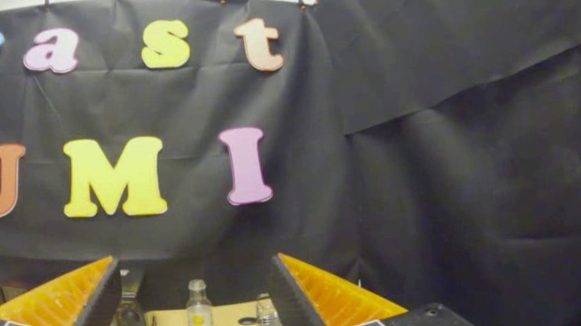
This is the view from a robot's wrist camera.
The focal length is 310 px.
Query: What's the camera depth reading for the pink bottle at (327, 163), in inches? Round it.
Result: I can't find the pink bottle in this picture.
Query: What is the depth value of the spot at (191, 83), in inches? Round it.
Result: 43 in.
Query: Camera distance of the spot at (39, 151), in inches? Round it.
Result: 31 in.
Query: What's the z-distance of the bottle at (199, 310) from the camera, in inches? Round it.
Result: 25 in.
